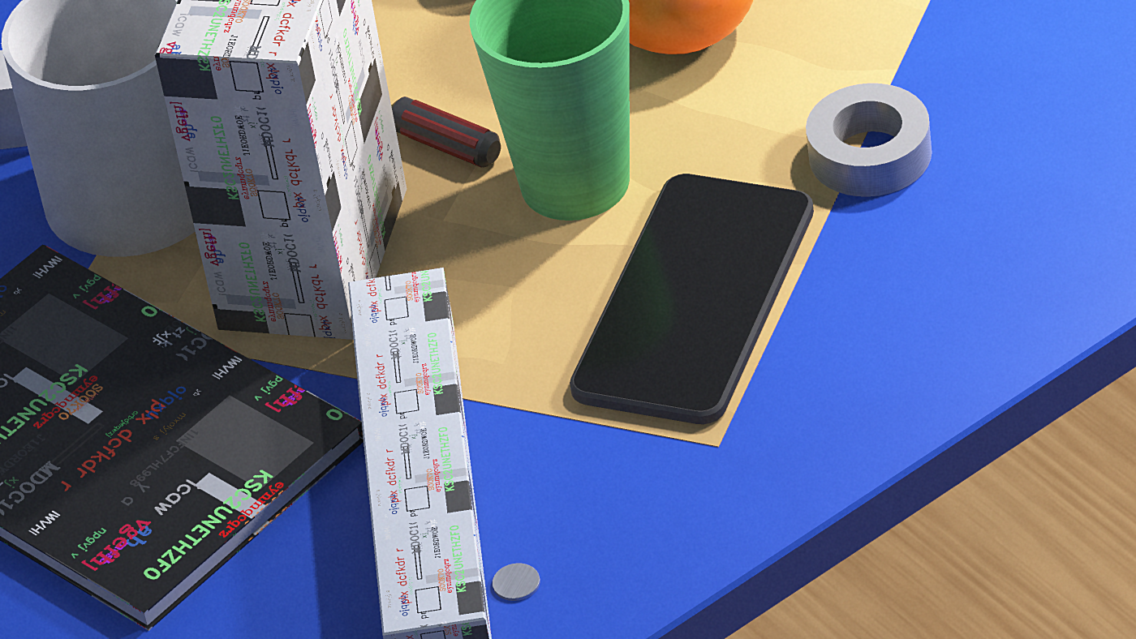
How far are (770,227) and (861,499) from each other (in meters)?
0.17

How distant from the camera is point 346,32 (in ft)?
6.93

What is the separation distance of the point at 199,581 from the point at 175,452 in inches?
2.79

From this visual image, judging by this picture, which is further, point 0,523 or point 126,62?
point 126,62

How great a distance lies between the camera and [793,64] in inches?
89.00

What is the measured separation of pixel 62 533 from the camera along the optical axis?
6.818ft

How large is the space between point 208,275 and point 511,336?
13.9cm

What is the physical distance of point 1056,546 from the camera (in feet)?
10.48

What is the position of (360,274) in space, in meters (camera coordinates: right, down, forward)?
(-0.094, -0.020, 2.162)

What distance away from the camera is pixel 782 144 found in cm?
222.1

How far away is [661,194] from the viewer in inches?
86.40

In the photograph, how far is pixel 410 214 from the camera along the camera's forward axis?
87.25 inches

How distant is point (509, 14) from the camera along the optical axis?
217.8cm

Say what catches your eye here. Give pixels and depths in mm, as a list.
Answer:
- coin [516,581]: 2040 mm
- book [141,439]: 2114 mm

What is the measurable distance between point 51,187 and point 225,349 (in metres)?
0.12

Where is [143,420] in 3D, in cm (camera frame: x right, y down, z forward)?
(-18.8, 4.5, 212.3)
